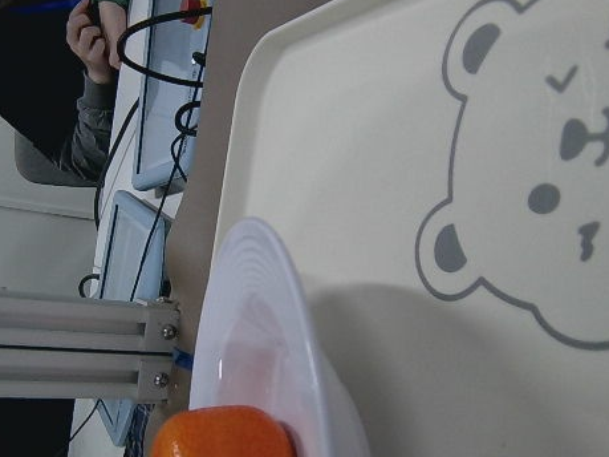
camera to the surface at [321, 358] distance pls
[cm]
Answer: 15.6 cm
So which is further, the surface at [336, 389] or the surface at [109, 176]?
Answer: the surface at [109, 176]
I want to know how far the surface at [549, 75] is from the camera. [cm]
Answer: 19.0 cm
Estimate the distance that separates the surface at [186, 372] and the surface at [336, 389]. [cm]
Answer: 23.1 cm
the depth at the surface at [458, 258], in cm?
Answer: 21.0 cm
Which is farther from the spot the photo was taken from, the surface at [418, 28] or the surface at [186, 372]?
Answer: the surface at [186, 372]
